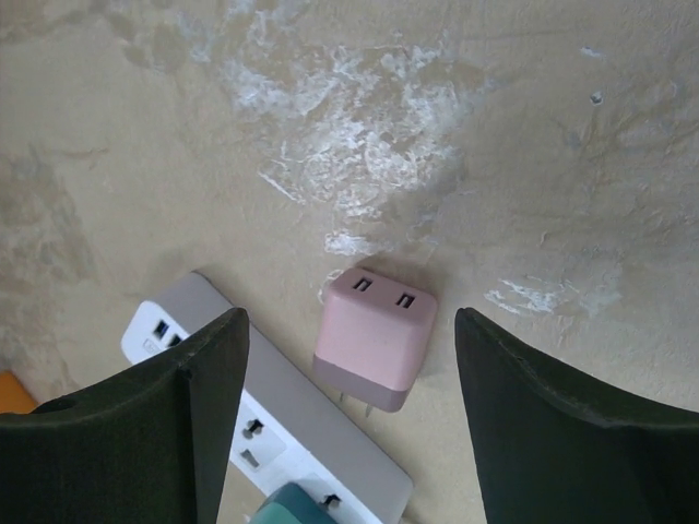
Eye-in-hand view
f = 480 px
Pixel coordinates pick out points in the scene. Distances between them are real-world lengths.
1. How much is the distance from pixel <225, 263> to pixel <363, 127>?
Approximately 9.8 cm.
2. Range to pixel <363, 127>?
Approximately 17.6 cm.
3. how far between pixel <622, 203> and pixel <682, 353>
Approximately 5.7 cm.
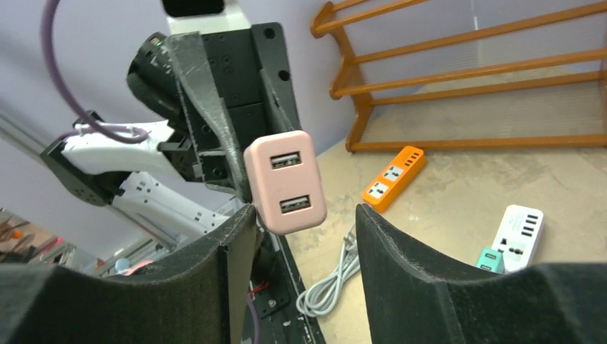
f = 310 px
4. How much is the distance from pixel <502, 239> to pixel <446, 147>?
Approximately 23.2 cm.
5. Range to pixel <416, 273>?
Approximately 6.9 cm.
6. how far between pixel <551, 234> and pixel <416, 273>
Approximately 52.1 cm.
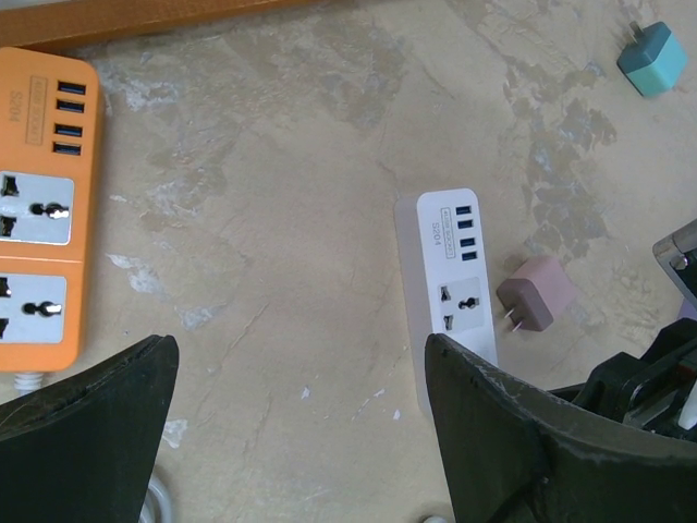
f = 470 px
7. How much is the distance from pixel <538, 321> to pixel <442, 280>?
Approximately 9.3 cm.
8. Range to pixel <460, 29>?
Approximately 35.9 cm.
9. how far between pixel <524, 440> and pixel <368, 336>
Approximately 24.9 cm.
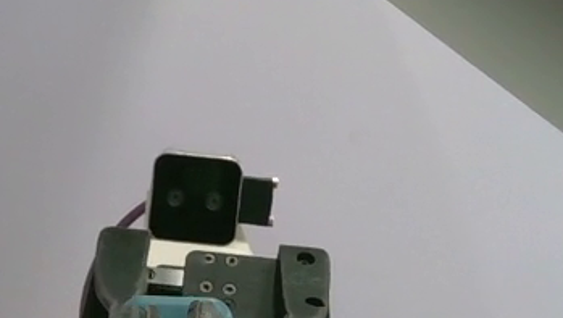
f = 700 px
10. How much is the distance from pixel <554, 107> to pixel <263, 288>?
Approximately 251.5 cm.
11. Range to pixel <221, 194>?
Approximately 32.3 cm.
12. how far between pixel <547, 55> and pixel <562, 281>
Approximately 196.3 cm.
